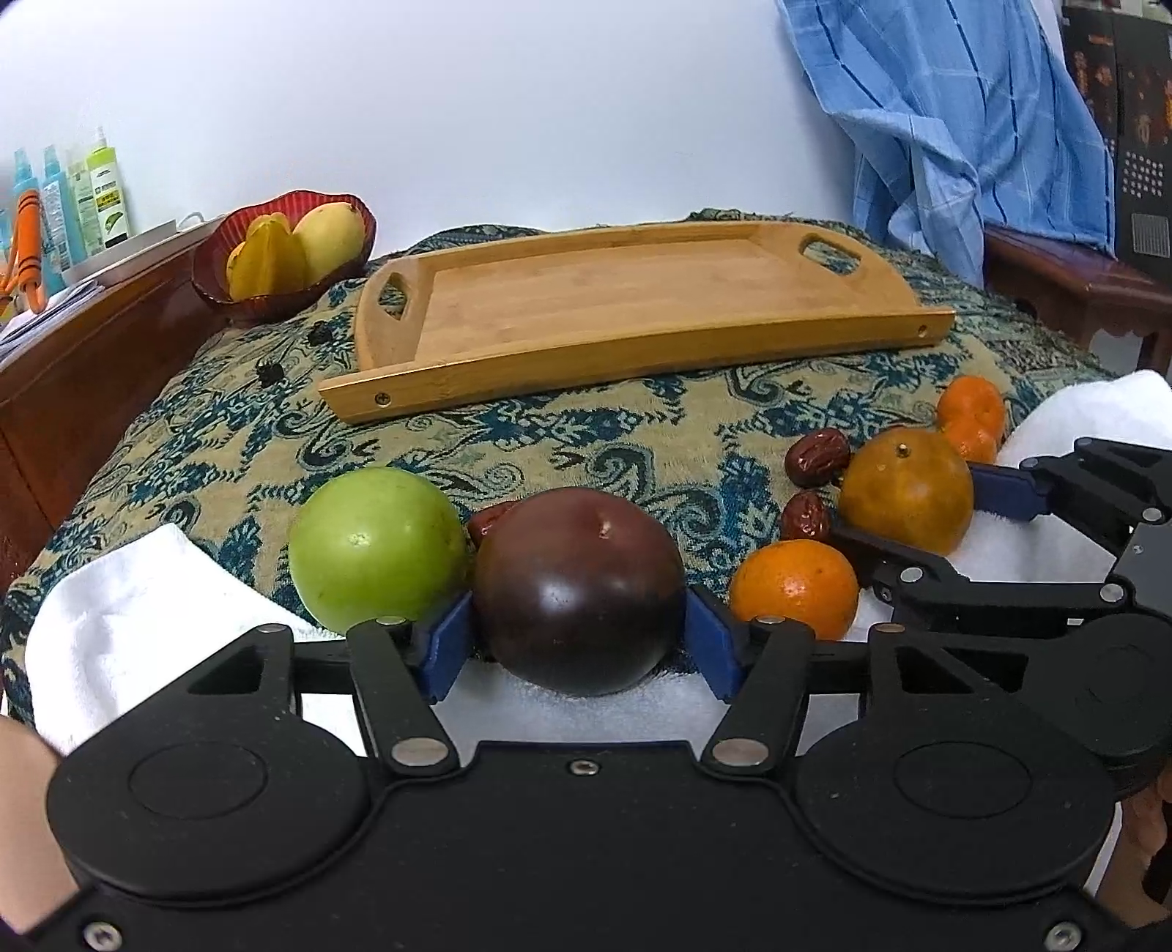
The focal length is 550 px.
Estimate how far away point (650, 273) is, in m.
0.41
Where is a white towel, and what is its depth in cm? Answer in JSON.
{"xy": [130, 621], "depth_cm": 15.7}
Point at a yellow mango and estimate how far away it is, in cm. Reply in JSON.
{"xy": [330, 231], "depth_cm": 47.1}
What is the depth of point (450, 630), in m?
0.12
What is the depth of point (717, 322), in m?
0.28
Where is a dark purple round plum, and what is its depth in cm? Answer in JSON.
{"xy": [579, 590], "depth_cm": 12.8}
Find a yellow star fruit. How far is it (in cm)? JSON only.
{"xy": [272, 255], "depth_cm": 43.2}
